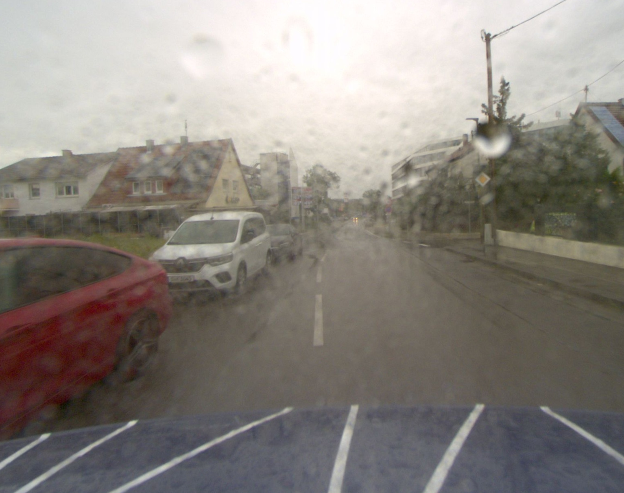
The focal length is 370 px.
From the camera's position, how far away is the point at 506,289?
26.7 ft

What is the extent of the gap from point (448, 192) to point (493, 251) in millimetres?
12260

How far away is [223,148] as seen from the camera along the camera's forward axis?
3453 centimetres

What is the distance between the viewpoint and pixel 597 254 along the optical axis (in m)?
9.06

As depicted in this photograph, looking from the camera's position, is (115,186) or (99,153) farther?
(99,153)

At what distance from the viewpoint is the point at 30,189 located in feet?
123

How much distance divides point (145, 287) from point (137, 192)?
109ft

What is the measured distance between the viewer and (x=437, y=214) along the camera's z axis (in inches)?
1086

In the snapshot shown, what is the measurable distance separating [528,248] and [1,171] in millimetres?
47545

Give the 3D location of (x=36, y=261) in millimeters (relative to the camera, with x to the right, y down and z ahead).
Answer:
(-2239, 105, 3390)

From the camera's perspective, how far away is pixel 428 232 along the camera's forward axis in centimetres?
3090

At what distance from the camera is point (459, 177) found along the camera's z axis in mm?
26128

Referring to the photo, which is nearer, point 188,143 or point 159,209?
point 159,209

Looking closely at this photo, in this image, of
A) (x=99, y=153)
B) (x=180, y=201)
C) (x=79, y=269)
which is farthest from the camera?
(x=99, y=153)

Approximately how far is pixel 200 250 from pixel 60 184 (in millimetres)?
35251

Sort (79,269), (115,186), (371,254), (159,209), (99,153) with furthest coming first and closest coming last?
(99,153), (115,186), (159,209), (371,254), (79,269)

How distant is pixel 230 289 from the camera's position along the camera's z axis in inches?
301

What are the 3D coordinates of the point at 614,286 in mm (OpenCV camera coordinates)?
(7616, 1017, 8498)

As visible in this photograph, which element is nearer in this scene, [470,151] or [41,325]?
[41,325]

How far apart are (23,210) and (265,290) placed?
126ft

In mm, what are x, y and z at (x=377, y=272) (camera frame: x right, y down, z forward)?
(2048, 766, 11026)

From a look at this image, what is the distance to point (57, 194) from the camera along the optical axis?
120ft

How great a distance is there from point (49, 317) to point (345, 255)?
42.3 ft
